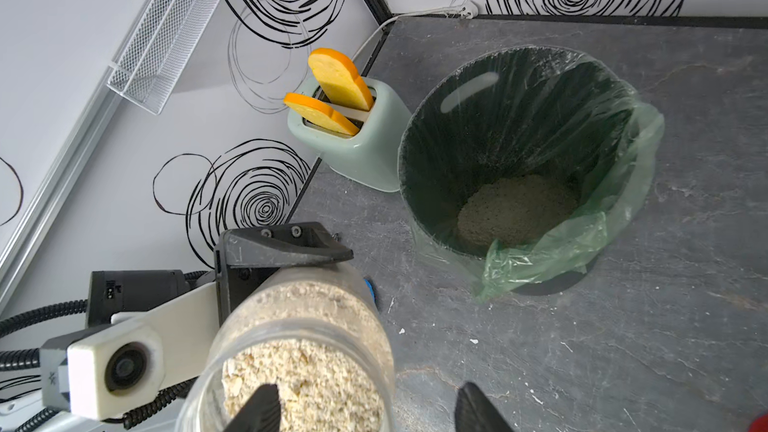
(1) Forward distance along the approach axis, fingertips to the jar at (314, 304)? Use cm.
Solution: approximately 4.1 cm
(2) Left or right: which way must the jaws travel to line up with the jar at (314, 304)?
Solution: left
